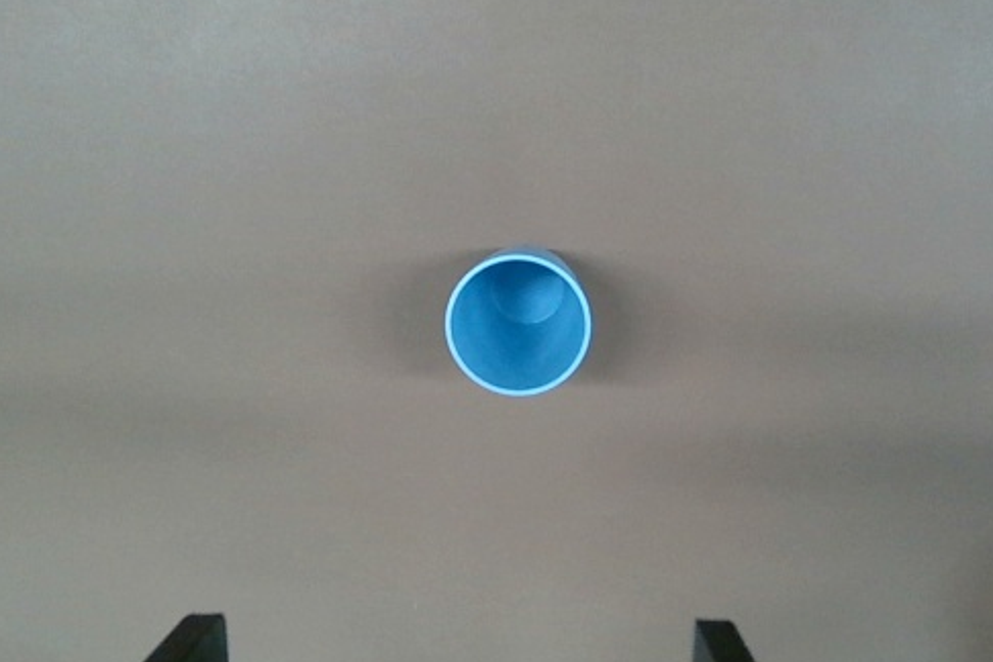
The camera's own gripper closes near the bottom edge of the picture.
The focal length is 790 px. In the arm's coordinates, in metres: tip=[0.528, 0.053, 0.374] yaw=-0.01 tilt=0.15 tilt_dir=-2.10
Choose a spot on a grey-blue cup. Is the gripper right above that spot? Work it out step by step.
Grey-blue cup: pixel (517, 311)
Spot straight below the gripper: (539, 303)
Error right in the picture ≈ -0.015 m
Error up in the picture ≈ -0.005 m
Picture right, in the arm's axes = (cos(yaw), sin(yaw)) = (cos(-0.01), sin(-0.01)) = (1.000, -0.010)
Picture up, in the arm's axes = (-sin(yaw), cos(yaw)) = (0.010, 1.000)
Move = error right × picture right + error up × picture up = -0.015 × (1.000, -0.010) + (-0.005) × (0.010, 1.000) = (-0.015, -0.005) m
Goal = tip + move = (0.528, 0.053) + (-0.015, -0.005) = (0.513, 0.048) m
Distance to move = √((-0.015)² + (-0.005)²) = 0.016 m
Lined up (within 0.02 m)? 0.016 < 0.02, so yes
